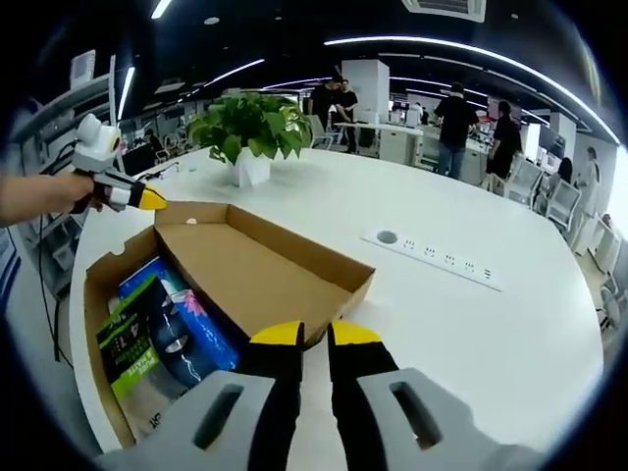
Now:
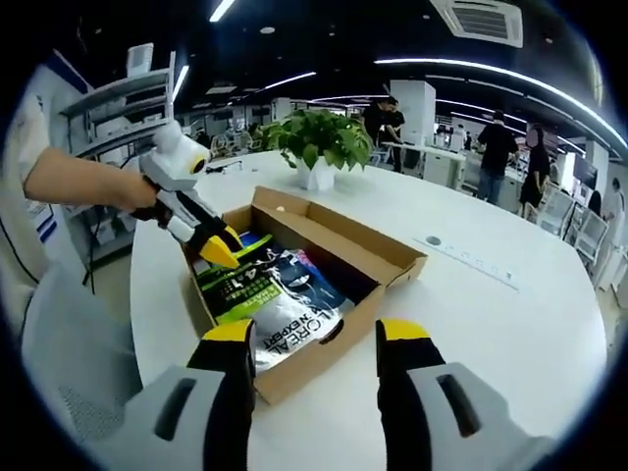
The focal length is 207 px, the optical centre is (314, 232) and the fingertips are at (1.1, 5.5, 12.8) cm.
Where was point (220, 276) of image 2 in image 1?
[112, 330]
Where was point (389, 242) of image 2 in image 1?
[326, 255]
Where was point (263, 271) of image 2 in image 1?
[144, 327]
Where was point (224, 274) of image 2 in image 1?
[115, 328]
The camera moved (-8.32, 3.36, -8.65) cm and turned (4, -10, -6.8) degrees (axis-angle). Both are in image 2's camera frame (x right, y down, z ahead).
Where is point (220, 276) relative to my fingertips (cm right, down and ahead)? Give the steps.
Match in image 1: (112, 330)
Lens distortion: too large to triangulate
Depth ≈ 23.1 cm
Right of the camera ≈ -11.5 cm
Down from the camera ≈ 5.4 cm
Offset = (right, down, depth) - fingertips = (-11.5, 5.4, 23.1) - (1.1, 5.5, 12.8) = (-12.6, -0.1, 10.3) cm
Would closing now pinch that exact spot? no
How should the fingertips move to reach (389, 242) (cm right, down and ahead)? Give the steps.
Match in image 1: (326, 255)
Lens distortion: too large to triangulate
Depth ≈ 35.2 cm
Right of the camera ≈ 13.3 cm
Down from the camera ≈ 1.9 cm
Offset = (right, down, depth) - fingertips = (13.3, 1.9, 35.2) - (1.1, 5.5, 12.8) = (12.2, -3.6, 22.4) cm
Would closing now pinch that exact spot? no
